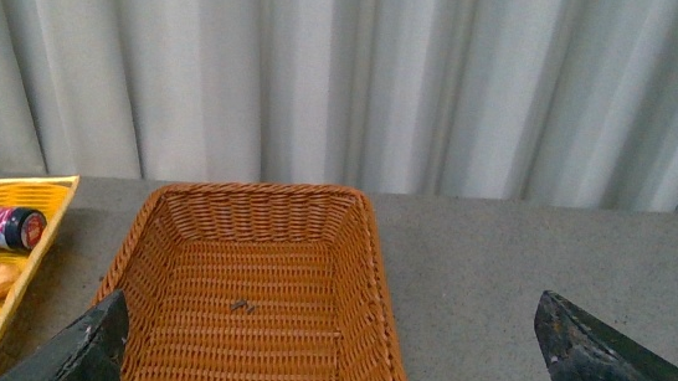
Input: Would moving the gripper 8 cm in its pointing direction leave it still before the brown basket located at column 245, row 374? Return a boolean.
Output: true
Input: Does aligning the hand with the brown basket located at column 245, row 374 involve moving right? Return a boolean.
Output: false
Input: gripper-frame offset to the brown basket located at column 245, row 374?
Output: left: 3.8 cm / down: 26.4 cm / forward: 20.1 cm
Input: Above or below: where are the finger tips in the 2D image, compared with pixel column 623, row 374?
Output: above
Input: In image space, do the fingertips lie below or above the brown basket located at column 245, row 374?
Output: above
